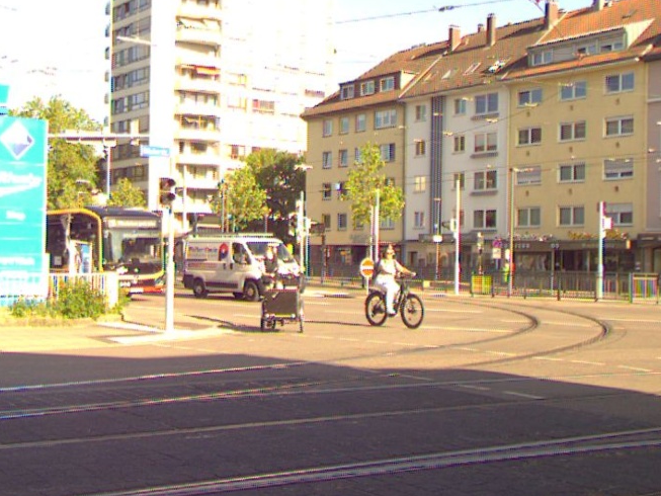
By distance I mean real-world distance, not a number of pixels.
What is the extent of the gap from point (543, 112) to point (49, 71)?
4816 centimetres

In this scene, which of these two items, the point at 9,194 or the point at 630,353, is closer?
the point at 630,353

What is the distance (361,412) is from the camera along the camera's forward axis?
8556mm

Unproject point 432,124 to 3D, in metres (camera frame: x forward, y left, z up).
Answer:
(80.97, -7.65, 9.37)

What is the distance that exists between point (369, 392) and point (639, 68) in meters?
62.6

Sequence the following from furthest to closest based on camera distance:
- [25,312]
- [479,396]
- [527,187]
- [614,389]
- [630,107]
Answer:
[527,187] > [630,107] > [25,312] > [614,389] > [479,396]

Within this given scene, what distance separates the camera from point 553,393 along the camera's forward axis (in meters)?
10.3

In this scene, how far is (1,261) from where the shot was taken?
62.0ft

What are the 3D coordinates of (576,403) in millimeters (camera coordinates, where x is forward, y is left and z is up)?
(9634, -2172, -1362)

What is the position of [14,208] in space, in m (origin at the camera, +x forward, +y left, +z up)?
(19.15, 6.28, 0.77)

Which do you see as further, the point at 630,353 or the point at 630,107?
the point at 630,107

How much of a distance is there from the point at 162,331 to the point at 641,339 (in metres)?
7.84

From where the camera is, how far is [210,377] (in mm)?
10583

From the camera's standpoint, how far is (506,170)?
2989 inches

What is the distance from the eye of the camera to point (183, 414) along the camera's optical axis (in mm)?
8111

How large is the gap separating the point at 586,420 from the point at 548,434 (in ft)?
2.71

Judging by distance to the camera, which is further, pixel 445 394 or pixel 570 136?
pixel 570 136

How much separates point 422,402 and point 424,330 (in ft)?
29.8

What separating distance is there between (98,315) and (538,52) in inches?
2372

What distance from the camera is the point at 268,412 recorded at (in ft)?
27.5

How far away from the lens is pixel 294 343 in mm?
15184

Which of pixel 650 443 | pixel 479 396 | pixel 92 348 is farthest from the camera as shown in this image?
pixel 92 348

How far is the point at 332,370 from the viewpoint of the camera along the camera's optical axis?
450 inches
